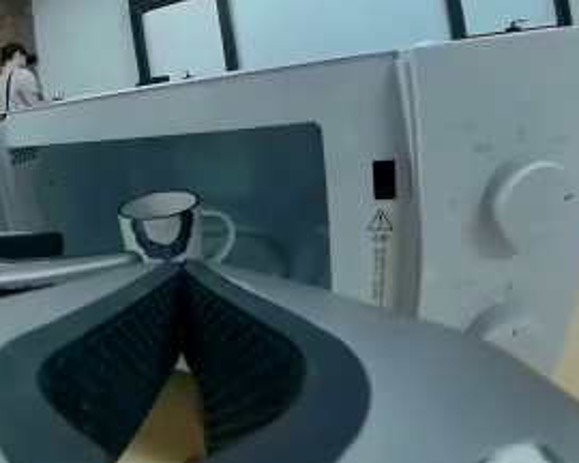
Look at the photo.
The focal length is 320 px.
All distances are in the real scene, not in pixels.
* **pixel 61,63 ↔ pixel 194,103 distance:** 3469 mm
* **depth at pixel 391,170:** 184 mm
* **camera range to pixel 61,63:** 2385 mm
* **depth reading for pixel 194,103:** 179 mm
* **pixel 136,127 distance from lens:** 192 mm
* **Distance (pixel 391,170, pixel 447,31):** 2584 mm
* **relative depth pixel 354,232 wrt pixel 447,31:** -1872 mm
